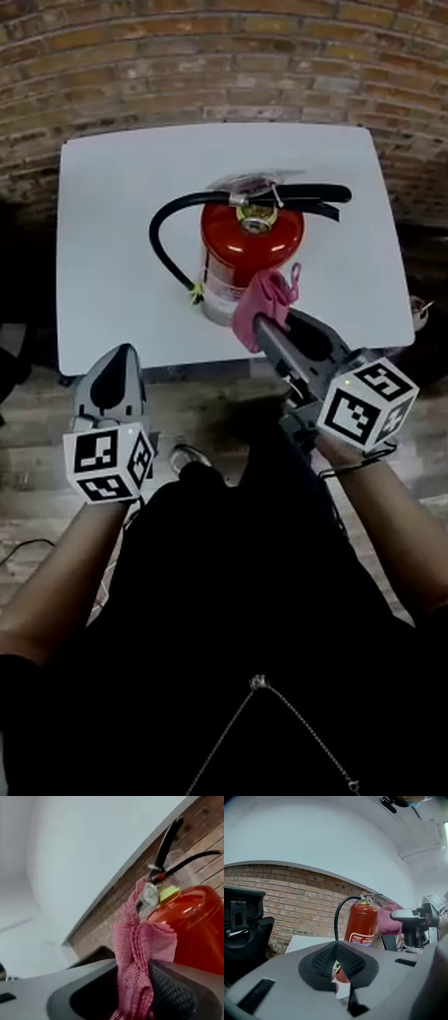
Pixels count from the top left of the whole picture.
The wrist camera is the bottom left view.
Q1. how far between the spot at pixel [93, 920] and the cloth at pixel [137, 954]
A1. Roughly 128.4 centimeters.

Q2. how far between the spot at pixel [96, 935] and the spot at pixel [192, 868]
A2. Roughly 120.9 centimeters.

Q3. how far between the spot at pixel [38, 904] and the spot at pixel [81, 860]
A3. Roughly 198.2 centimeters.

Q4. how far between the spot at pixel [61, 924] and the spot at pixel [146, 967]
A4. Roughly 184.0 centimeters.

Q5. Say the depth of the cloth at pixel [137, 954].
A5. Roughly 10.0 centimeters from the viewpoint.

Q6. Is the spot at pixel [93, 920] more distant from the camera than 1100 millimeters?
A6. yes

